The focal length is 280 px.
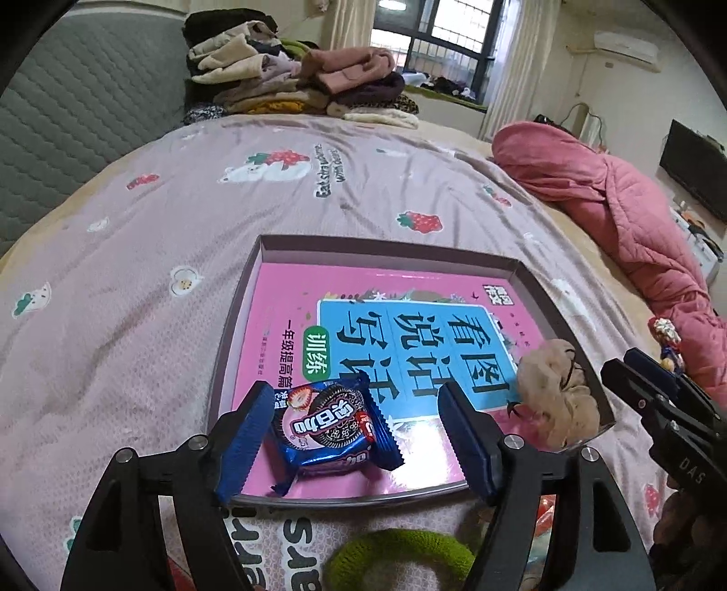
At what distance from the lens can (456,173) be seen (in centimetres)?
55.2

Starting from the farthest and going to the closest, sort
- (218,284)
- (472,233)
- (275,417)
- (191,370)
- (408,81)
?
(408,81), (472,233), (218,284), (191,370), (275,417)

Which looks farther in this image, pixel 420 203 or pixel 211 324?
pixel 420 203

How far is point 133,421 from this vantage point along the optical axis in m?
0.136

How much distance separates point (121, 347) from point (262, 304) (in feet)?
0.433

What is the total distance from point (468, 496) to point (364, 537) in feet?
0.249

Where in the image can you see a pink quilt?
(627,214)

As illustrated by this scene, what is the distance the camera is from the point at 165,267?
0.229m

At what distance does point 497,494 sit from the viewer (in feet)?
0.189

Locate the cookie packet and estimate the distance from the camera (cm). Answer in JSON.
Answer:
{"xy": [330, 425], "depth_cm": 14.0}

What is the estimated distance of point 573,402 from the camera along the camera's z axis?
0.139 metres

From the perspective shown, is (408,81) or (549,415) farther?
(408,81)

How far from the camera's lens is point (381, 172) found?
472 millimetres

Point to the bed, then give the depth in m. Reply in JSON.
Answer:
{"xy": [136, 255], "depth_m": 0.233}

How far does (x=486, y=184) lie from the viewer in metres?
0.537

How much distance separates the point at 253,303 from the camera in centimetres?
22.6

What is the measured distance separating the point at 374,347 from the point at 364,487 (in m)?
0.106

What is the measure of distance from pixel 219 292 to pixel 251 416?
17.1 centimetres

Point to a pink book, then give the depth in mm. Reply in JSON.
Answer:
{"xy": [364, 328], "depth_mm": 227}

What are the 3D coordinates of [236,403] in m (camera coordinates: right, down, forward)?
(-0.079, 0.059, 0.163)

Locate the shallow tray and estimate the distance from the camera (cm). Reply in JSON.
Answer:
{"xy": [232, 328], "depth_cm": 18.0}

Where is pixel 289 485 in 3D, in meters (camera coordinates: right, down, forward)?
(-0.036, 0.089, 0.121)
